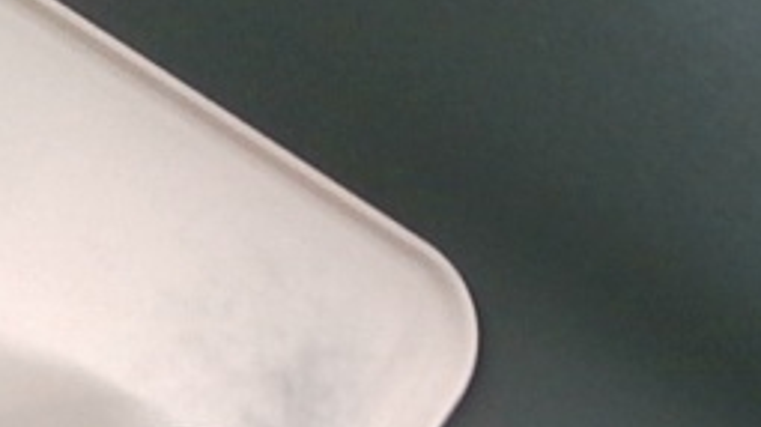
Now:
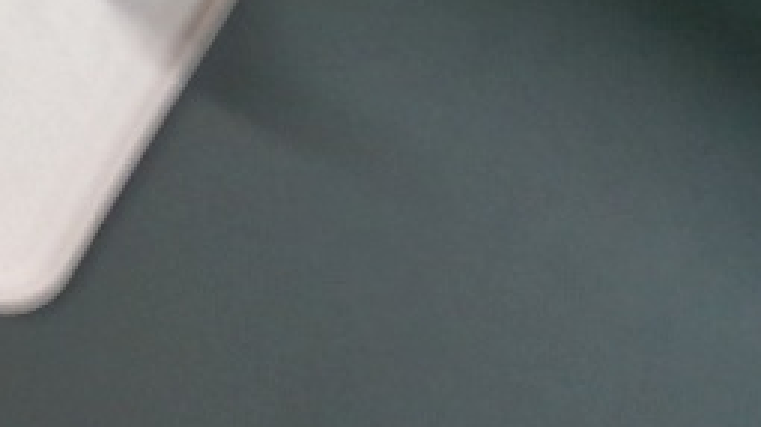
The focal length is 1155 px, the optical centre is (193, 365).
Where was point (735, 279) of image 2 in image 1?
out of view
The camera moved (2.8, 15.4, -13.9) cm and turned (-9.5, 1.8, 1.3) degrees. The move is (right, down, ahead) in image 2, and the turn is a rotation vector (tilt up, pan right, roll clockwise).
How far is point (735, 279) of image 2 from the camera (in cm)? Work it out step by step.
Match in image 1: out of view, so can't triangulate
Depth by eye: about 56.5 cm
